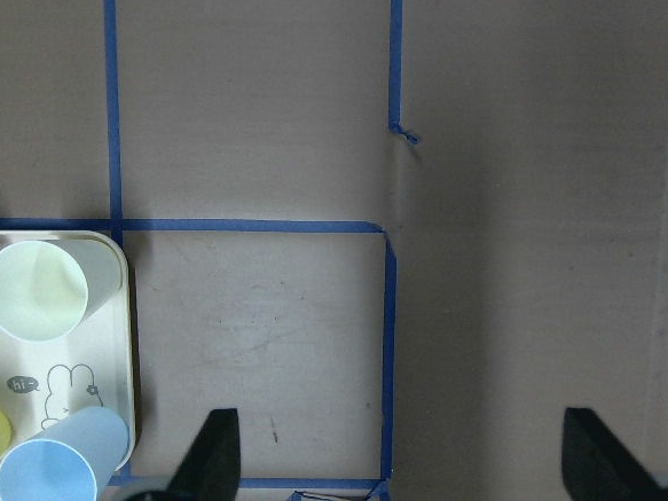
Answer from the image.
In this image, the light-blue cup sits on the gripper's left.
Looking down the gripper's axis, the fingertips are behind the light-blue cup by 28.0 cm.
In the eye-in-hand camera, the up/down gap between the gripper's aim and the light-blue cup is 17.7 cm down.
